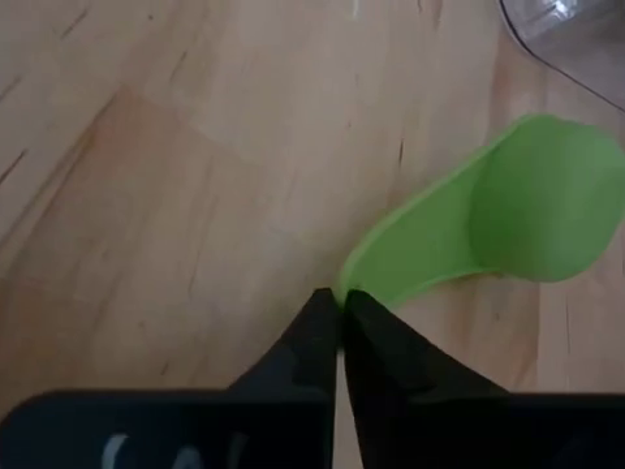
- camera to the point at <387, 400> distance pls
1. 6.6 cm
2. 4.0 cm
- 1
- depth of the point at <297, 319>
1. 8.4 cm
2. 2.2 cm
3. 4.3 cm
- 1
- Does the camera see the point at <378, 371> from a shorter distance than the point at <340, 305>?
1. Yes
2. No
- 1
- Range to the point at <356, 407>?
1. 6.0 cm
2. 8.5 cm
- 2
- From this vantage point, how far off is the point at <386, 400>?
1. 2.3 cm
2. 3.3 cm
3. 4.7 cm
4. 6.7 cm
- 4
- Any idea how far the point at <340, 305> is from the point at <297, 319>? Report lengths in centimetres.
- 1.4 cm
- In the actual world, the point at <414, 351> is how far from the point at <387, 400>? Report lengths in centimetres.
- 1.0 cm
- If I'm looking through this camera, how far away is the point at <414, 351>?
1. 10.3 cm
2. 7.1 cm
3. 14.9 cm
- 2
